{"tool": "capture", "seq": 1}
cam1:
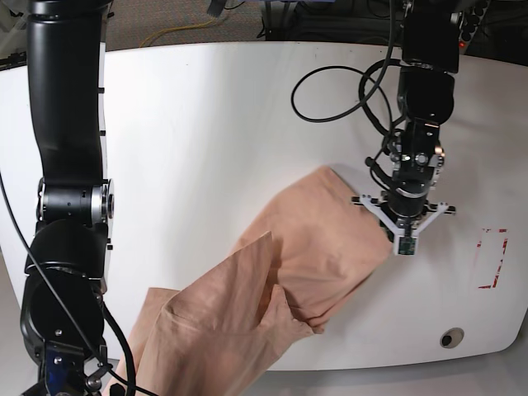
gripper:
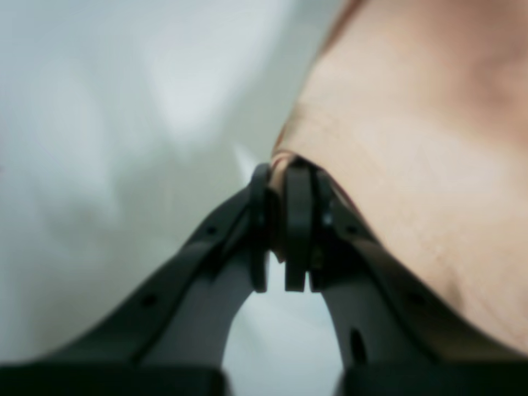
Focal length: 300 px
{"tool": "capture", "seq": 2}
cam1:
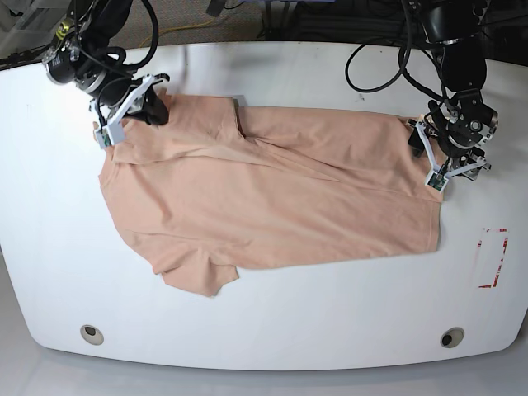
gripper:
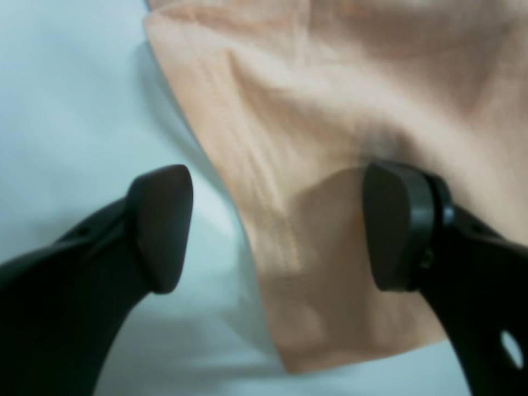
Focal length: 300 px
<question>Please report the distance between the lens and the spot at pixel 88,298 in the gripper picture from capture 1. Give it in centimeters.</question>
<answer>About 22.8 cm</answer>
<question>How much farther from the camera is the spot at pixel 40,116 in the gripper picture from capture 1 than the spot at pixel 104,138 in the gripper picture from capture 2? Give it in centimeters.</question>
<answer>13.0 cm</answer>
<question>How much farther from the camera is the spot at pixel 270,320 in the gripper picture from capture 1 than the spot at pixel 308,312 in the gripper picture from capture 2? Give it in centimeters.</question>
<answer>5.2 cm</answer>
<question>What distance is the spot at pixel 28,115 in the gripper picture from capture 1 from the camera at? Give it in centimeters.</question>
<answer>About 29.8 cm</answer>
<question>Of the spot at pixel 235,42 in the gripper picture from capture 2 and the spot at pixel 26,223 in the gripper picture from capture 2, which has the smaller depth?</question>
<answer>The spot at pixel 235,42 in the gripper picture from capture 2</answer>
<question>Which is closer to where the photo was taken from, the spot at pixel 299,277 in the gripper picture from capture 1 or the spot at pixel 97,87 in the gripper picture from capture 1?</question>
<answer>The spot at pixel 299,277 in the gripper picture from capture 1</answer>
